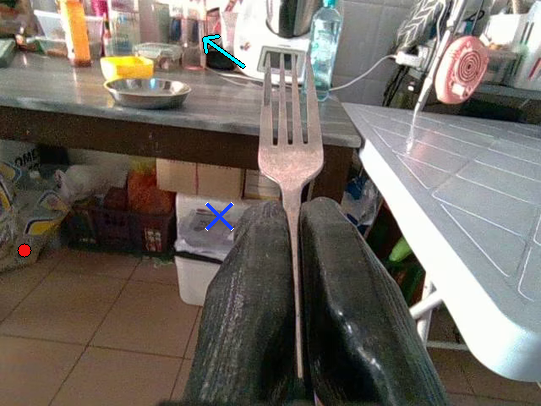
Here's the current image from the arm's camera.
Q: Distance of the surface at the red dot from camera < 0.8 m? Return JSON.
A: {"result": false}
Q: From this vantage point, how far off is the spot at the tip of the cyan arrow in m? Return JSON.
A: {"result_m": 1.062}
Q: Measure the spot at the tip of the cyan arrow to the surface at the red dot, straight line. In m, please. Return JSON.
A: {"result_m": 0.953}
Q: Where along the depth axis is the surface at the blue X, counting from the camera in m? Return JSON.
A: {"result_m": 1.172}
